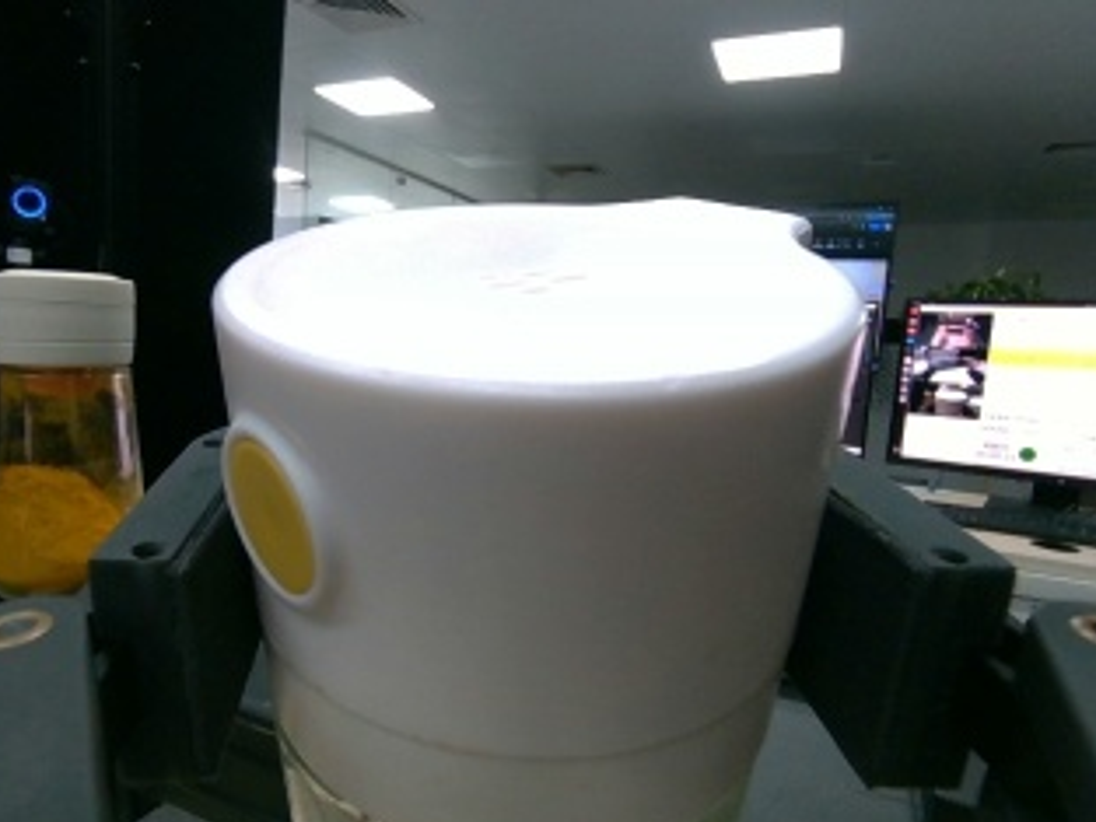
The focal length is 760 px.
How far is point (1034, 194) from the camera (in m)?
5.112
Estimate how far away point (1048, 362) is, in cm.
156.2
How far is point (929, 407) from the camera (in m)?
1.652
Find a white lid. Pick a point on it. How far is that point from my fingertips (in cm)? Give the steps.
Where the fingertips would meet: pixel (497, 464), depth: about 11.2 cm
White lid: pixel (57, 313), depth: about 26.2 cm
Forward = object depth - fingertip depth = 26.2 - 11.2 = 15.0 cm
Right of the fingertips: about -13.9 cm
Down from the fingertips: about -4.3 cm
Straight-line distance = sqrt(forward^2 + right^2 + down^2) = sqrt(15.0^2 + (-13.9)^2 + (-4.3)^2) = 20.9 cm
